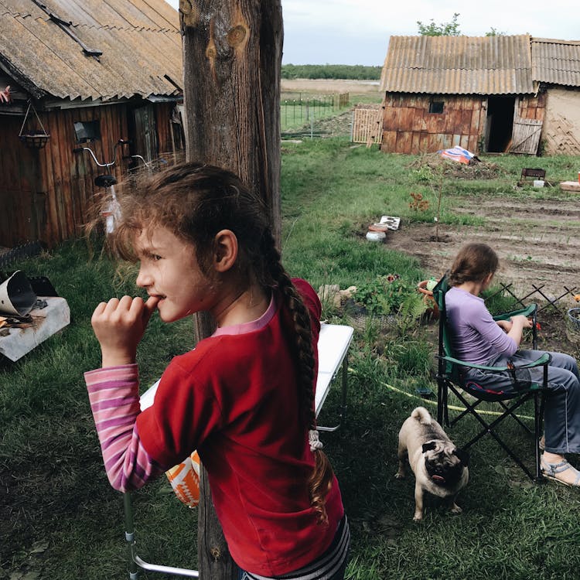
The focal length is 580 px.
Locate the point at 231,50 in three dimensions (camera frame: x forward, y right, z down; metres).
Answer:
(1.85, -0.19, -0.77)

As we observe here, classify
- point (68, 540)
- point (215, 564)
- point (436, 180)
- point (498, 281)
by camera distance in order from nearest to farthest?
point (215, 564), point (68, 540), point (498, 281), point (436, 180)

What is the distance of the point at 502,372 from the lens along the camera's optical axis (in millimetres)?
3908

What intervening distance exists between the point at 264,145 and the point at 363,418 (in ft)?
9.75

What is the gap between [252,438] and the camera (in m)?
1.35

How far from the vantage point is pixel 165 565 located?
3.15 m

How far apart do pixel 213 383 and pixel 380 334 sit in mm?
4995

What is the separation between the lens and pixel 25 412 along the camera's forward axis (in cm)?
455

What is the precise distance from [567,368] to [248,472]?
3.33m

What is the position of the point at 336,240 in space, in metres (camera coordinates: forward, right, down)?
(9.61, 0.77, -0.83)

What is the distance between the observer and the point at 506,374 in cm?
390

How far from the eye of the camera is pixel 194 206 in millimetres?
1303

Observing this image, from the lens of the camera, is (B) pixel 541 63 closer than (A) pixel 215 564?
No

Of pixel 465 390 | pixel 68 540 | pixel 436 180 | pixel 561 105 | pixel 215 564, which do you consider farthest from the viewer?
pixel 561 105

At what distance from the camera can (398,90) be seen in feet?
66.7

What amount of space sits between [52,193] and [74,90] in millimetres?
1566

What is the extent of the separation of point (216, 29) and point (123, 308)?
1.02m

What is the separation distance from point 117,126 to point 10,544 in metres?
8.72

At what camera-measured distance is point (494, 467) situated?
3936 mm

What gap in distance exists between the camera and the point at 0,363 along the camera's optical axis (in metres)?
5.24

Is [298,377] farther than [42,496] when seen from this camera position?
No

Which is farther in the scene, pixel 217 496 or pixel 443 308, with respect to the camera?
pixel 443 308

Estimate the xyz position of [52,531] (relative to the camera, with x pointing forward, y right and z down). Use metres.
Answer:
(3.46, -1.43, 1.46)
